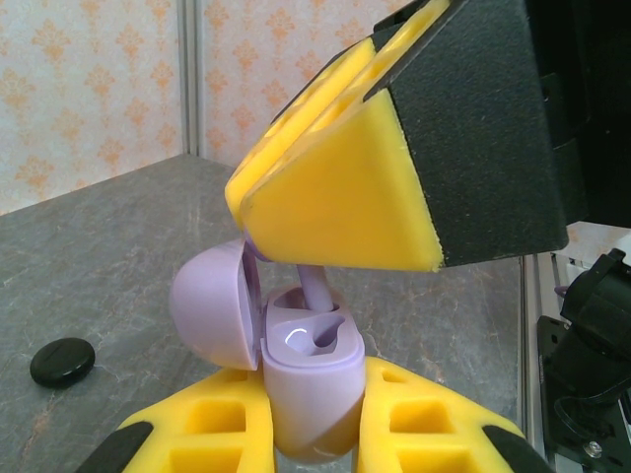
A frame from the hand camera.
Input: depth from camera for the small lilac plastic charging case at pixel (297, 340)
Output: About 8.0 cm.
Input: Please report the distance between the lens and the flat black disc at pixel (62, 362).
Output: Around 33.5 cm.
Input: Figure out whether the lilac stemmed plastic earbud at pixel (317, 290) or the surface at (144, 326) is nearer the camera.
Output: That's the lilac stemmed plastic earbud at pixel (317, 290).
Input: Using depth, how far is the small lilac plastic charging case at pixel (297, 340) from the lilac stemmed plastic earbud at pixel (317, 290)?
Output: Somewhere around 1.2 cm.
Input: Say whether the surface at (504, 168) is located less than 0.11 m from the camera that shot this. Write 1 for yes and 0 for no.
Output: 1
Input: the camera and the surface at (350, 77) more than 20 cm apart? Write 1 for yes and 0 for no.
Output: 0
